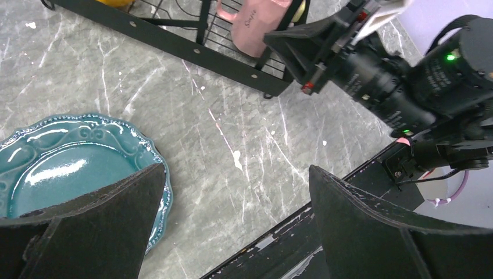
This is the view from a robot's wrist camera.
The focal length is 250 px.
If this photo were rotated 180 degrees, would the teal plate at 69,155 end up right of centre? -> Yes.
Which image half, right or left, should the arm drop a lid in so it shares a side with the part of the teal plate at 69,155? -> Left.
